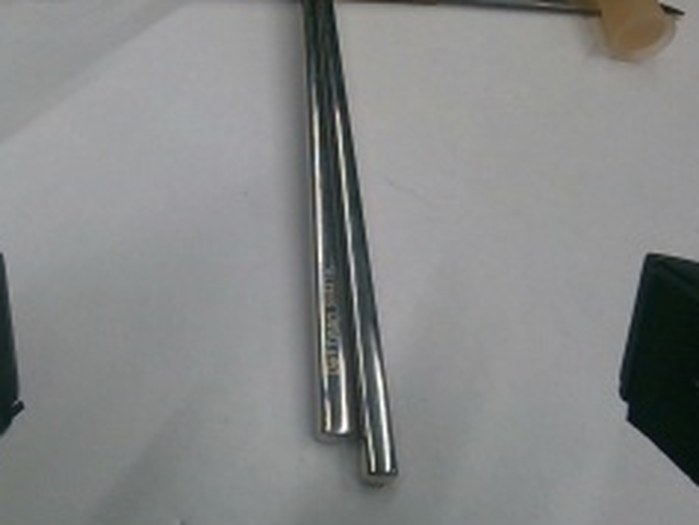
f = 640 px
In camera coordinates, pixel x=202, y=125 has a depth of 18 centimeters.
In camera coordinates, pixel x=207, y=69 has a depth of 20 centimeters.
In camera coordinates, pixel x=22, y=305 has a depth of 14 centimeters.
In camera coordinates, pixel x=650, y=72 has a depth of 25 centimeters.
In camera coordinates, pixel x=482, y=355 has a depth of 16 centimeters.
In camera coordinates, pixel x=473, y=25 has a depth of 24 centimeters.
